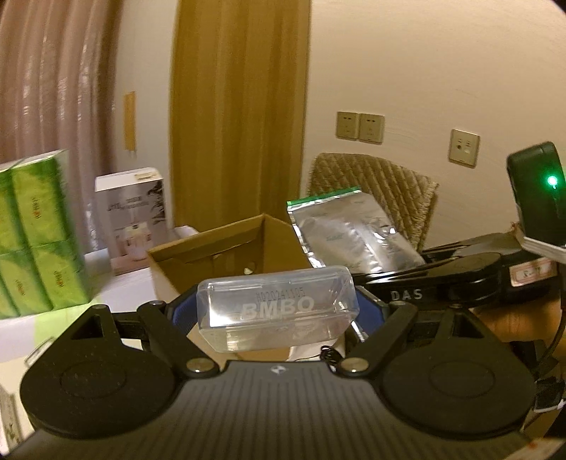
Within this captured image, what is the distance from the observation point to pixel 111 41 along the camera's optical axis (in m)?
0.898

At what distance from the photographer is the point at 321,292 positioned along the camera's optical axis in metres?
0.127

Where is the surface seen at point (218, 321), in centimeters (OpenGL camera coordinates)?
(-2.8, -4.5, -11.6)

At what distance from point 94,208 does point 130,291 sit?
997 millimetres

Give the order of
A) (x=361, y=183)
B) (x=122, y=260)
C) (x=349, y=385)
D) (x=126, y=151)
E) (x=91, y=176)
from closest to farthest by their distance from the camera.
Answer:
(x=349, y=385) < (x=122, y=260) < (x=361, y=183) < (x=126, y=151) < (x=91, y=176)

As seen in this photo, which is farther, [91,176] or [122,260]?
[91,176]

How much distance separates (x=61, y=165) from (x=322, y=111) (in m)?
0.789

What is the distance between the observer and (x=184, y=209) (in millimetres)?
680

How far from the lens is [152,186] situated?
1.468 feet

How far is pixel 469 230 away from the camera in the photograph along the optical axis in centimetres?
59.4

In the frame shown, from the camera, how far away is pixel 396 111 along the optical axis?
0.665 m

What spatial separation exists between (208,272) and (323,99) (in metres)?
0.714

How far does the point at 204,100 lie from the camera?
0.611 m

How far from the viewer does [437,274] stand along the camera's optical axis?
0.409 ft

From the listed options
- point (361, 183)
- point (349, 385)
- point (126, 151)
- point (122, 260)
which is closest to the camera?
point (349, 385)

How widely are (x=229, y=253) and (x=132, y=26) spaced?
107.3 centimetres

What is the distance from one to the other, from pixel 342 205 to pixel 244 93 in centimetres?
58.7

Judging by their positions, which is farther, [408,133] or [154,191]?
[408,133]

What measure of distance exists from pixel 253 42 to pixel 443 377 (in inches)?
32.76

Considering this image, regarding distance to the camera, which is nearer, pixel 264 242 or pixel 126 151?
pixel 264 242

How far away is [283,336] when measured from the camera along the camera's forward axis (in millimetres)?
125

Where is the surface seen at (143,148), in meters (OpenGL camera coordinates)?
(-0.437, 0.249, -0.752)

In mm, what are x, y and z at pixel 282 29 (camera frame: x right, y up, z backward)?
(14, 636, -687)
